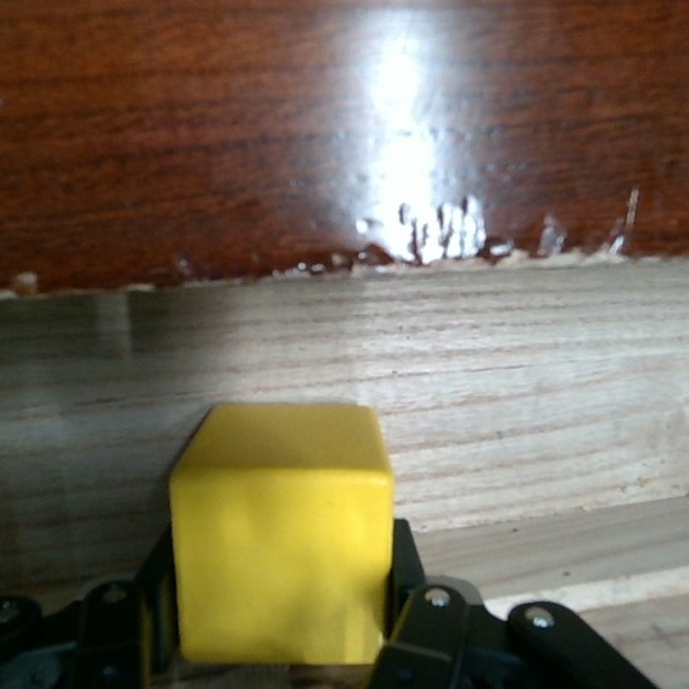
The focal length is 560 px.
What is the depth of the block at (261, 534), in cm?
12.4
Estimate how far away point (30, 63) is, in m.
0.07
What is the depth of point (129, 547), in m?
0.17
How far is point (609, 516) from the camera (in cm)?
19.5
